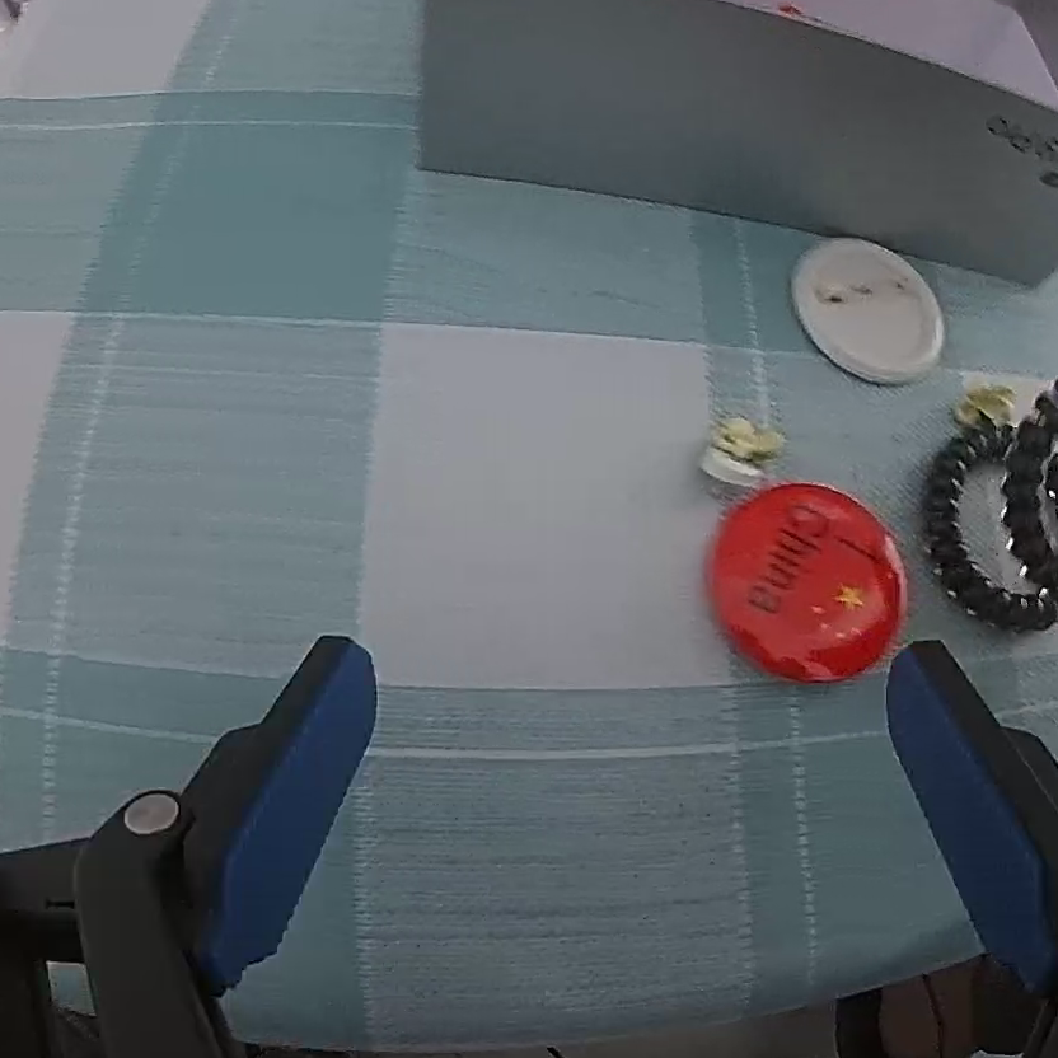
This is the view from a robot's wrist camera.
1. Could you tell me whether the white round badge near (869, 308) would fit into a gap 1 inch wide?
nope
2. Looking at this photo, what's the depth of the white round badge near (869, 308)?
~18.7 centimeters
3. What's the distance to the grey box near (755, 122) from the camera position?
~16.1 centimeters
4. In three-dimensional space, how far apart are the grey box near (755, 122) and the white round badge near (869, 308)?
~5.5 centimeters
